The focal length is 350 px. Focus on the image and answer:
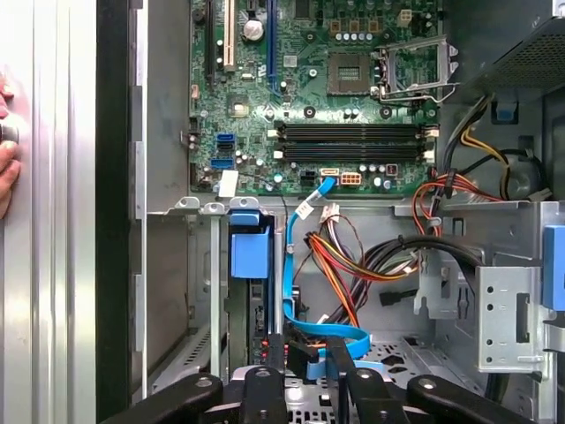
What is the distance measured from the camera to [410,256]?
0.335 meters

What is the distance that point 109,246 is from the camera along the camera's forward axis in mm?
196

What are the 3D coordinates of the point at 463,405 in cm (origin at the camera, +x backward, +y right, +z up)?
(-9.4, 4.9, -5.2)

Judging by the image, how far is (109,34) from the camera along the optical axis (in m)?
0.194

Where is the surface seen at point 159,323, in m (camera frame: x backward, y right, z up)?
(-0.277, -0.098, -0.085)

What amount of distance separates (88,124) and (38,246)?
14.4cm

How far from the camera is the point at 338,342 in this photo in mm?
145

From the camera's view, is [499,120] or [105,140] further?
[499,120]

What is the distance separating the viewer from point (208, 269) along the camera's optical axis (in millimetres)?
369

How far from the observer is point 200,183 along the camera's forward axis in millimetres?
349

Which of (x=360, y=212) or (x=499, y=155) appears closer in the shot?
(x=499, y=155)

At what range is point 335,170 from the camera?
34.0cm

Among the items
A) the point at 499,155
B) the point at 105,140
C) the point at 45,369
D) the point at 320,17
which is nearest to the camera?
the point at 105,140

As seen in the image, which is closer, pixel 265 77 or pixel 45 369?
pixel 265 77

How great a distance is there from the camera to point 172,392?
9.9 cm

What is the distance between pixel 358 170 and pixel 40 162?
0.343 metres

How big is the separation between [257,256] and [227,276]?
0.025m

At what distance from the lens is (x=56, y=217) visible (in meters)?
0.378

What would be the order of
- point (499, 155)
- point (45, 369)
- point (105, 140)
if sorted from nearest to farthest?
1. point (105, 140)
2. point (499, 155)
3. point (45, 369)

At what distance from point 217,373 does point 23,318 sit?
29.6 centimetres

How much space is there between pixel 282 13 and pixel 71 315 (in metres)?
0.391

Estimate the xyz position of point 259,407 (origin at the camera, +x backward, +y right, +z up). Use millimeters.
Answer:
(-91, -6, -50)

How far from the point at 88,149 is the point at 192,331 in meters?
0.226
